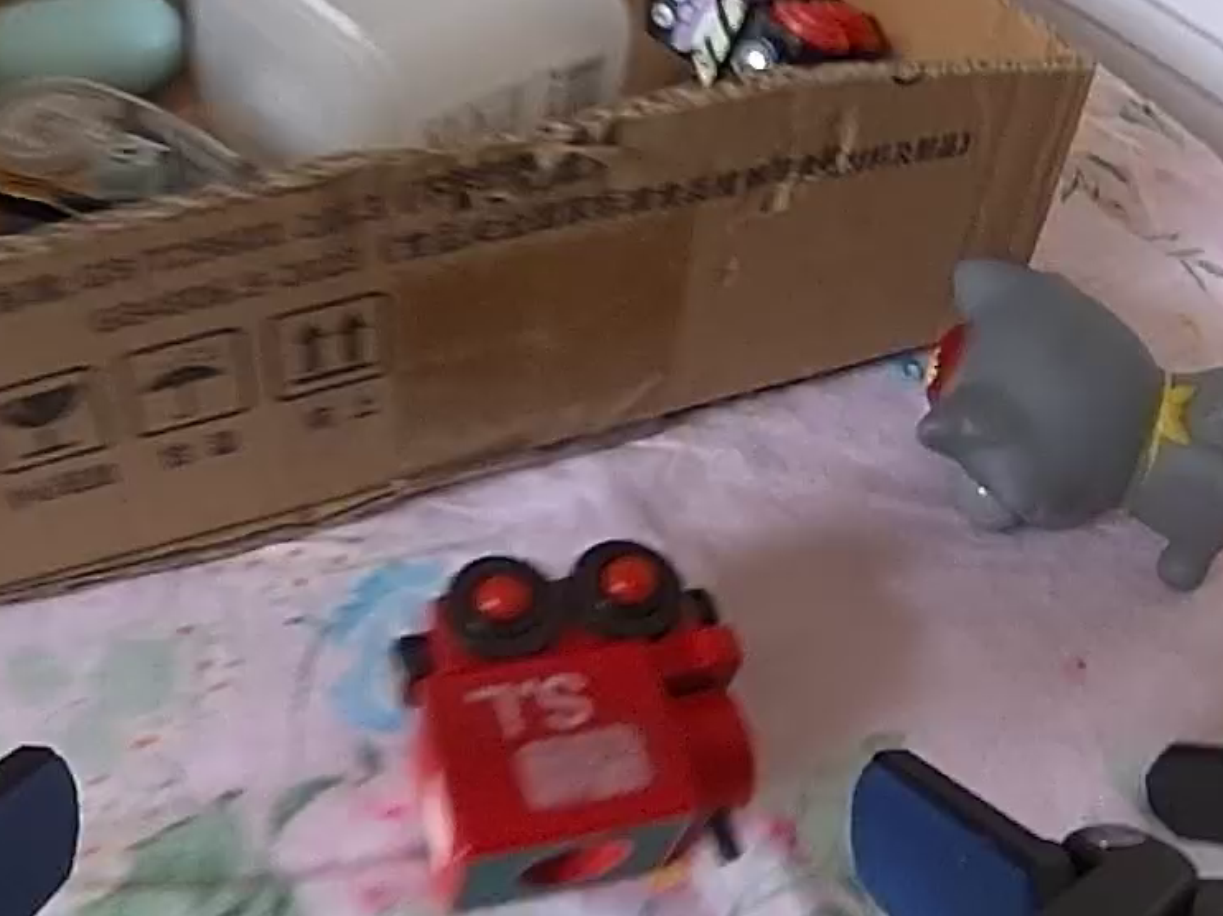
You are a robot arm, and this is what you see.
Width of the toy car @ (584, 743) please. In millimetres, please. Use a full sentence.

From the image, the width of the toy car @ (584, 743) is estimated at 48 mm.

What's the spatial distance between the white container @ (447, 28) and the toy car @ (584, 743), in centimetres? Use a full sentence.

The distance separating the white container @ (447, 28) and the toy car @ (584, 743) is roughly 15.6 cm.

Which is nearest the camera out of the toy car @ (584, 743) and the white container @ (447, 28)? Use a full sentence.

Looking at the toy car @ (584, 743) and the white container @ (447, 28), what sits nearer the lens is the toy car.

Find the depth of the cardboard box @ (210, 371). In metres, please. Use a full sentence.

From the lens, the cardboard box @ (210, 371) is about 0.194 m away.

